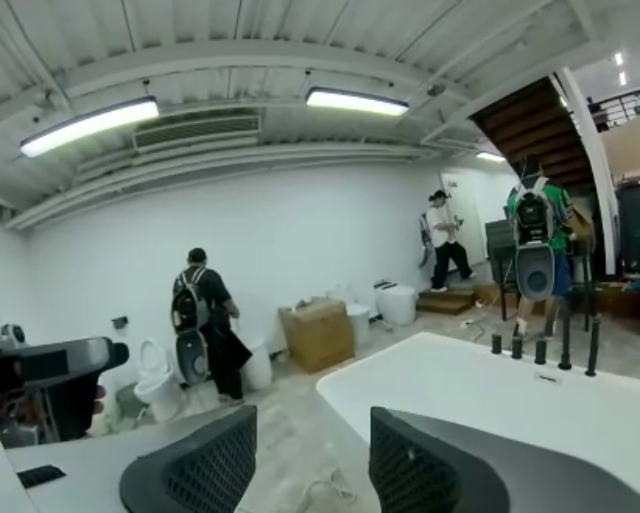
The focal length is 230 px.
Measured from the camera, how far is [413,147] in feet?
12.08

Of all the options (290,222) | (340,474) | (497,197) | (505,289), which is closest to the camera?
(340,474)

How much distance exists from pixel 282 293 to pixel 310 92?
2279 millimetres

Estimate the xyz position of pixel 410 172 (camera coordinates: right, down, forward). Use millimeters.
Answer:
(1662, -1587, 4235)

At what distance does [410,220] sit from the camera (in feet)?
13.43

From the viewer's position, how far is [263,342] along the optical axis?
7.353ft

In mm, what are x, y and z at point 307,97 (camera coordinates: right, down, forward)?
(-100, -1430, 1970)

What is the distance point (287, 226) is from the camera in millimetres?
3200

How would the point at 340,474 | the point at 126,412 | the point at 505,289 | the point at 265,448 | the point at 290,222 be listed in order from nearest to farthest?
1. the point at 340,474
2. the point at 265,448
3. the point at 126,412
4. the point at 505,289
5. the point at 290,222

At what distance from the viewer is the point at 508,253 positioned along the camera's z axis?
7.485ft

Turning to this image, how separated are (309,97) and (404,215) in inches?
105.91

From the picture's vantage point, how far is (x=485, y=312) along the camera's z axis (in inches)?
106.77

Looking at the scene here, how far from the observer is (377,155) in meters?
3.67

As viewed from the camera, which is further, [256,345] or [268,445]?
[256,345]

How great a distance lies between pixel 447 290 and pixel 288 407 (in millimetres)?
3083

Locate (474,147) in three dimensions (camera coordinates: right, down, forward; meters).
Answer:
(2.960, -2.197, 4.056)

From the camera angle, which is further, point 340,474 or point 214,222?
point 214,222

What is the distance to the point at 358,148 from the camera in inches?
126.74

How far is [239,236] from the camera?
2.92m

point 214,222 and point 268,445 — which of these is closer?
point 268,445

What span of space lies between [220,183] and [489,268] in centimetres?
511.1

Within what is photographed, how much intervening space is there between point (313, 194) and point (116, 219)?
262.3 cm

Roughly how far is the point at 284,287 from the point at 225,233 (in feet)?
3.40
